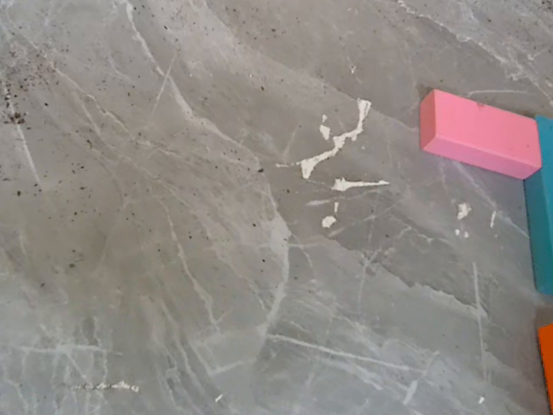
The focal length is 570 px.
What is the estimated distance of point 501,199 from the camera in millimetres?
314

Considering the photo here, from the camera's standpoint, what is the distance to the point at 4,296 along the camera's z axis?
0.21 m

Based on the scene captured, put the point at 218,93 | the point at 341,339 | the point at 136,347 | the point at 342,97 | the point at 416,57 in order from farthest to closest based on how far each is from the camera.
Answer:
the point at 416,57, the point at 342,97, the point at 218,93, the point at 341,339, the point at 136,347

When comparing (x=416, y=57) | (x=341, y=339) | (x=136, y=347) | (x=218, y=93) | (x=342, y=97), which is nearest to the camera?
(x=136, y=347)

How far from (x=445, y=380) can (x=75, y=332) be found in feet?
0.52

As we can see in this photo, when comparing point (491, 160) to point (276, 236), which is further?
point (491, 160)

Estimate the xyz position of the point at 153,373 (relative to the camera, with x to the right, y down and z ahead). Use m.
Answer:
(-0.049, 0.059, 0.223)

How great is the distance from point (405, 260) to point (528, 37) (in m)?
0.18

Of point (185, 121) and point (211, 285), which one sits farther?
point (185, 121)

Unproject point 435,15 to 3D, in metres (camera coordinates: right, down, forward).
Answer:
(0.094, -0.110, 0.354)

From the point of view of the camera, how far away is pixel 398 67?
32.7 cm

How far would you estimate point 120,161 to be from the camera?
0.25 metres

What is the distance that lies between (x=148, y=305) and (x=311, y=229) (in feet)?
0.27

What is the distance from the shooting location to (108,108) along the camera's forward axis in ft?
0.84

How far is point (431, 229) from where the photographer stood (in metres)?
0.29

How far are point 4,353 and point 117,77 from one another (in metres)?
0.13

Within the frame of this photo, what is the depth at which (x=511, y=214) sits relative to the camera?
0.31 meters

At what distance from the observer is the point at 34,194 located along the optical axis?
0.756ft

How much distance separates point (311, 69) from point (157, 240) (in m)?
0.12

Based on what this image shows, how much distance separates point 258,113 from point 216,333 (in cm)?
10.4

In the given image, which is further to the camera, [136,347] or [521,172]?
[521,172]

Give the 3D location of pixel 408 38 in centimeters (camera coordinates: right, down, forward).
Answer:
(7.4, -9.3, 33.8)

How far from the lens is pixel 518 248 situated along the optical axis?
306 mm
